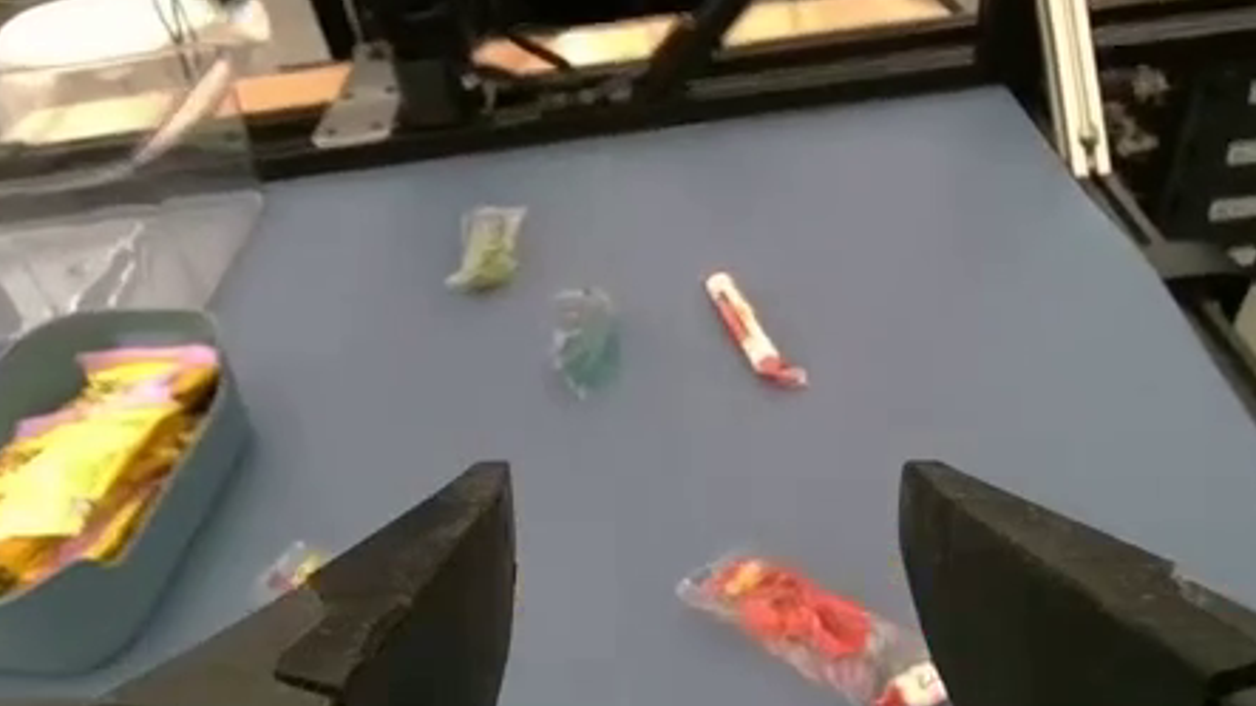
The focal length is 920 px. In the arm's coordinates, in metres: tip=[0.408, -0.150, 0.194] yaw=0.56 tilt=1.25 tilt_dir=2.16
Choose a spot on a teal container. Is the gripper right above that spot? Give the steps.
Teal container: pixel (63, 622)
Where the gripper would land: below the picture
Offset right in the picture ≈ -0.223 m
Offset up in the picture ≈ 0.119 m
Picture right, in the arm's axes = (cos(yaw), sin(yaw)) = (cos(0.56), sin(0.56)) = (0.847, 0.531)
Picture up, in the arm's axes = (-sin(yaw), cos(yaw)) = (-0.531, 0.847)
Move = offset right × picture right + offset up × picture up = -0.223 × (0.847, 0.531) + 0.119 × (-0.531, 0.847) = (-0.252, -0.018) m
New position = tip + move = (0.408, -0.150) + (-0.252, -0.018) = (0.156, -0.168) m
Length of the move = √((-0.252)² + (-0.018)²) = 0.253 m
Lined up (within 0.02 m)? 0.253 ≥ 0.02, so no
